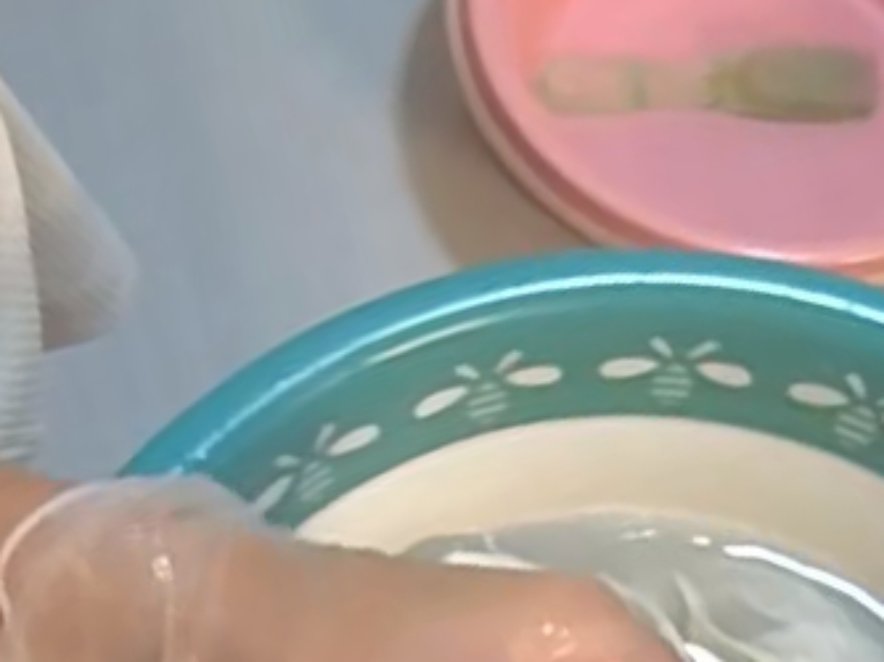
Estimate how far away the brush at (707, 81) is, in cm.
89.9
